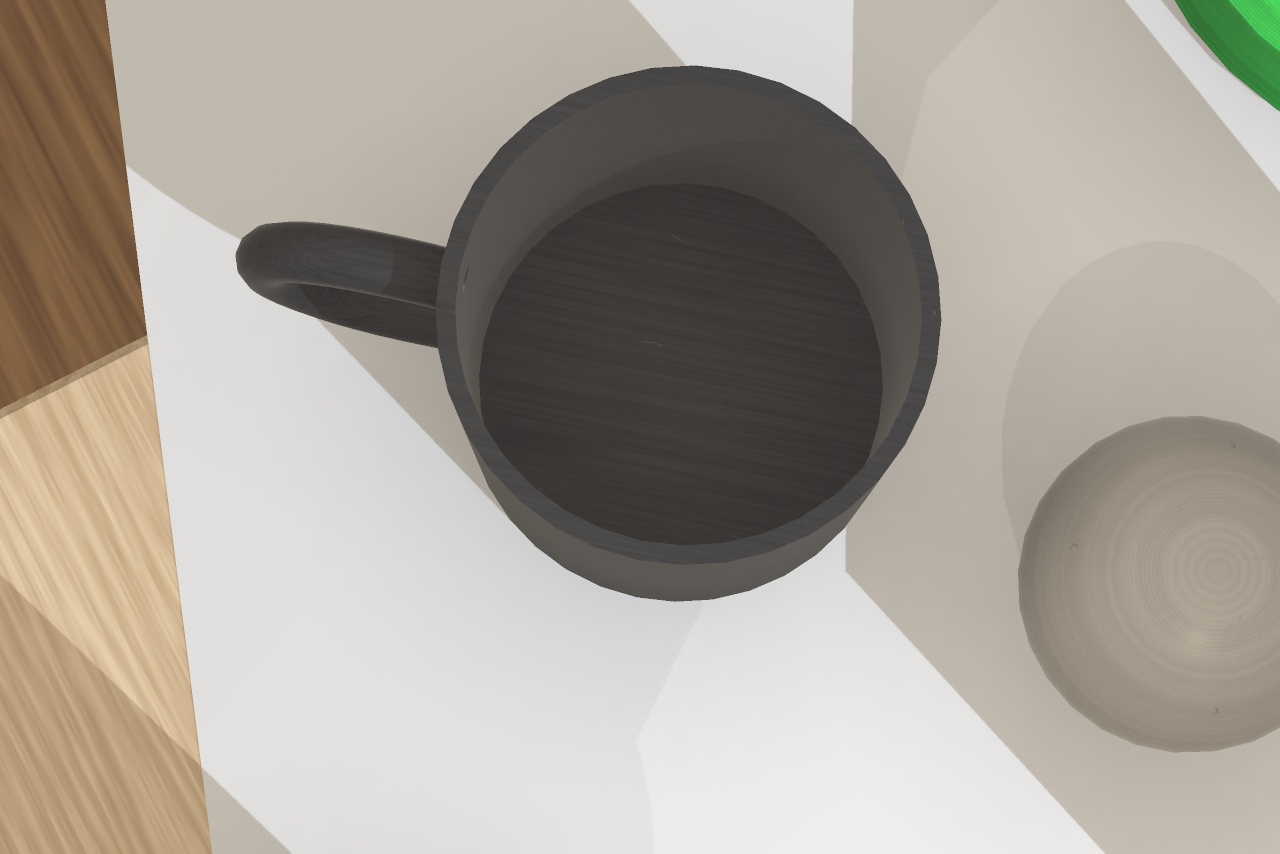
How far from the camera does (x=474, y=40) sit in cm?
58.0

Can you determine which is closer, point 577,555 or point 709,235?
point 577,555

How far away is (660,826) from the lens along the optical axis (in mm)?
562

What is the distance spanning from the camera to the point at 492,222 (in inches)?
20.19

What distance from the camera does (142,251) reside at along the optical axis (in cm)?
57.5

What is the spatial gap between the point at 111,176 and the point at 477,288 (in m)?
0.70

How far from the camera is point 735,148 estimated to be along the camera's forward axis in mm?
537

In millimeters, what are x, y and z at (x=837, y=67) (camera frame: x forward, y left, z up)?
(579, -36, 65)

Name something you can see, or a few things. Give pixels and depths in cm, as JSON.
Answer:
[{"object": "ball", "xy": [1162, 584], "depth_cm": 51.2}]

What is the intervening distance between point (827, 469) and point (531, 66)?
9.1 cm

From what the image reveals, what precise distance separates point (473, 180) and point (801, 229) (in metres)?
0.06

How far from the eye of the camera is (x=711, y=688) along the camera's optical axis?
1.855 ft

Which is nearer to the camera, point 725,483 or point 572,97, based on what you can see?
point 572,97

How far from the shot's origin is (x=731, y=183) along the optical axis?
22.30 inches

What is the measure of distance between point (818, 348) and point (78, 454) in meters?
0.13

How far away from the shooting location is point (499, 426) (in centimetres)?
56.7

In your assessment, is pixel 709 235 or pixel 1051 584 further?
pixel 709 235

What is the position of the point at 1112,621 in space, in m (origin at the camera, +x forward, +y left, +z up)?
(0.517, -0.076, -0.031)
